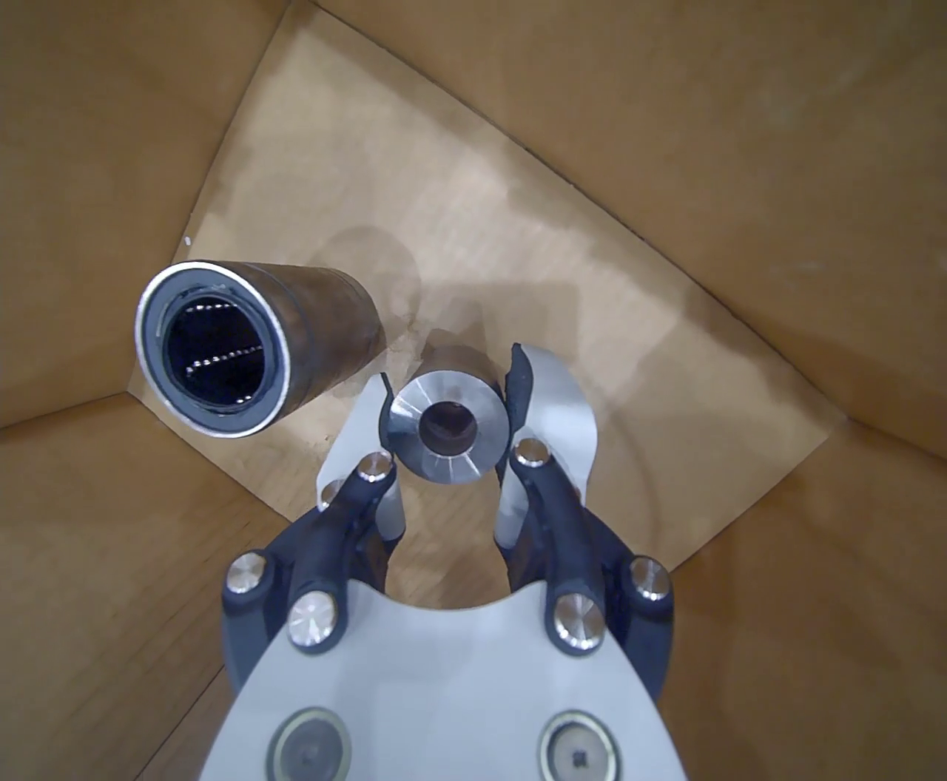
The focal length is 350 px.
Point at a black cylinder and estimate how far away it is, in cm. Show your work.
Pixel: (234, 345)
Endpoints: (151, 386), (342, 272)
Size in pixels = sqrt((342 - 151)^2 + (386 - 272)^2) = 222 px
True size: about 7.5 cm
Depth = focal length * true size / size in pixels = 350 * 7.5 / 222 = 11.8 cm
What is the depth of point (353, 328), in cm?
12.9
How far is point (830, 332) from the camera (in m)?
0.088
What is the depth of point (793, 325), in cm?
10.1
